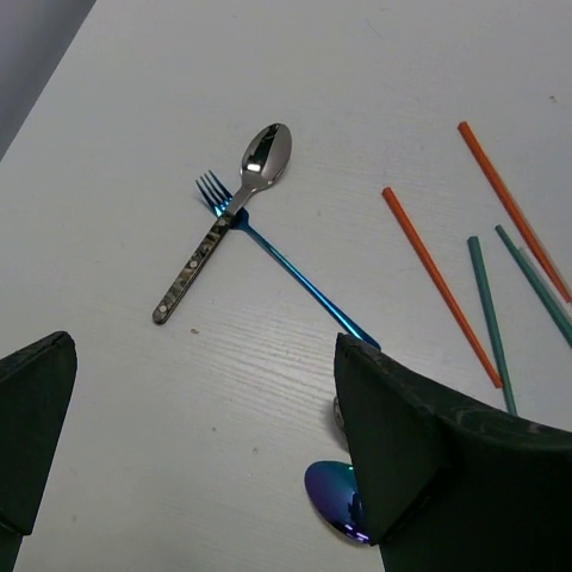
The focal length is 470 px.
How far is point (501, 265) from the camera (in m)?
0.386
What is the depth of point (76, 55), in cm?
52.4
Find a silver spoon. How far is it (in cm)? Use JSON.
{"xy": [267, 155], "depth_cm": 42.0}
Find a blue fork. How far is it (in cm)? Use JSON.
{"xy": [217, 196], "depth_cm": 43.2}
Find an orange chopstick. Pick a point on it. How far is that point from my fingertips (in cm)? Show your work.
Where the fingertips would meet: at (203, 343), depth ≈ 14.9 cm
Orange chopstick: at (468, 136), depth ≈ 43.2 cm
Forward = object depth − fingertip depth = 43.2 − 14.9 = 28.3 cm
Right of the fingertips ≈ 23.7 cm
Down from the fingertips ≈ -16.0 cm
Total distance = √(forward² + right² + down²) = √(28.3² + 23.7² + (-16.0)²) = 40.2 cm
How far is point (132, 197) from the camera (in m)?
0.443
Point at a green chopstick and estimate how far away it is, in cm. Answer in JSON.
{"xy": [473, 243], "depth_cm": 39.0}
